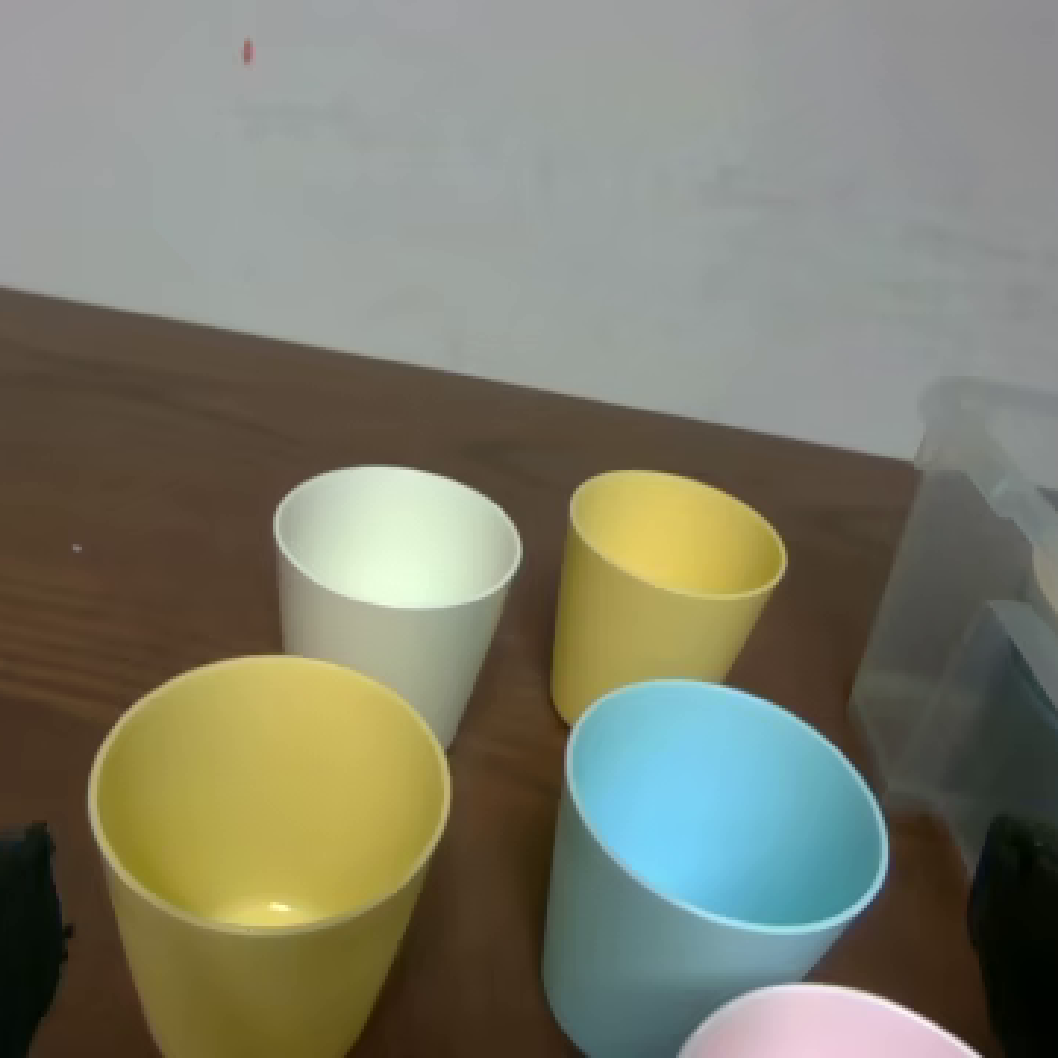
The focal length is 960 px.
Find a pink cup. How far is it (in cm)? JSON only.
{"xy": [774, 1012], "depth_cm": 20.0}
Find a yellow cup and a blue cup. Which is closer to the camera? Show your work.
Yellow cup: at (677, 553), depth ≈ 35.8 cm
Blue cup: at (721, 839), depth ≈ 27.1 cm
Comparison: 27.1 < 35.8
Closer to the camera: blue cup
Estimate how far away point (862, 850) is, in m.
0.228
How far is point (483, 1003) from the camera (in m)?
0.260
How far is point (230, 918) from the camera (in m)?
0.261
